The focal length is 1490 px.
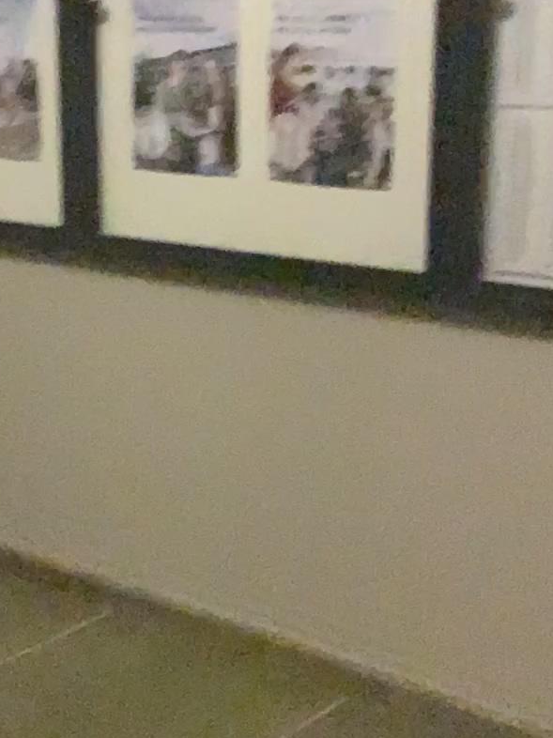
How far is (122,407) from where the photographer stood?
3.50m

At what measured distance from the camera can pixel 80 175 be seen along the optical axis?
343 cm

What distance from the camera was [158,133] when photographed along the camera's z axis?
3279 mm

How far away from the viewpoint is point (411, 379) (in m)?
3.00

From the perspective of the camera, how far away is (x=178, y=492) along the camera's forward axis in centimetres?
344

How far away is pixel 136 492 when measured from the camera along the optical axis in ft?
11.5

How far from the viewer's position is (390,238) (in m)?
2.97

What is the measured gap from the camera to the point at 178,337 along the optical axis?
3352 mm

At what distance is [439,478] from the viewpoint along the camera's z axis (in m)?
3.00
